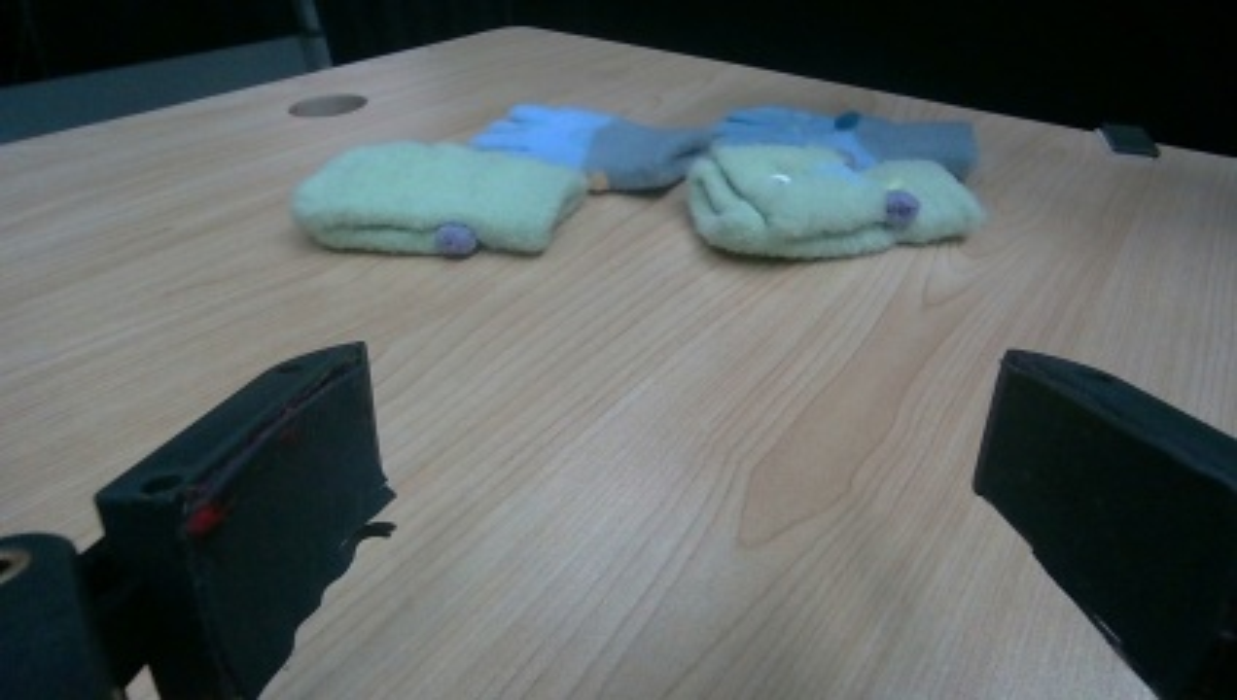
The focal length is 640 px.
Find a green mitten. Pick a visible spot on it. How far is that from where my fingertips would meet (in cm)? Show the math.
Where the fingertips would meet: at (672, 392), depth ~ 11.4 cm
Green mitten: at (415, 196), depth ~ 25.9 cm
Ahead = object depth - fingertip depth = 25.9 - 11.4 = 14.5 cm
Right of the fingertips ~ -9.3 cm
Down from the fingertips ~ -7.0 cm
Distance = sqrt(ahead**2 + right**2 + down**2) = sqrt(14.5**2 + (-9.3)**2 + (-7.0)**2) = 18.6 cm
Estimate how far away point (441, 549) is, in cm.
14.9
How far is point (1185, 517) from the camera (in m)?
0.062
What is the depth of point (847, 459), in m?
0.171
